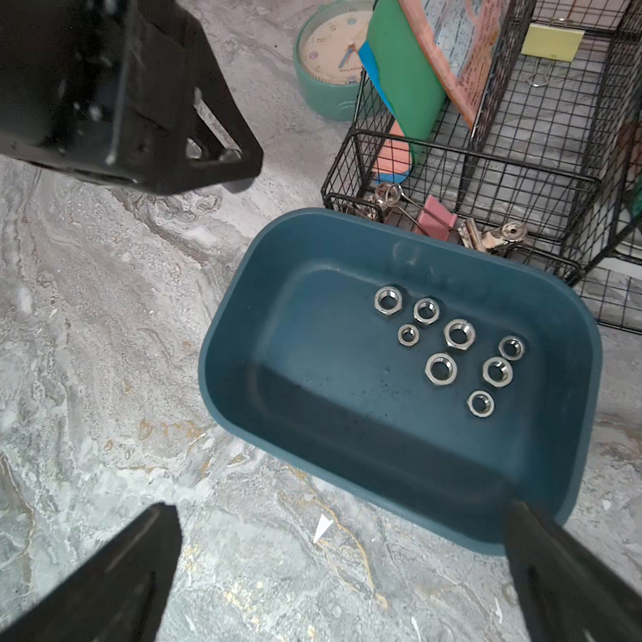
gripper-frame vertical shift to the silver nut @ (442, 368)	down: 7.6 centimetres
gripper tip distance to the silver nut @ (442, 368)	20.9 centimetres
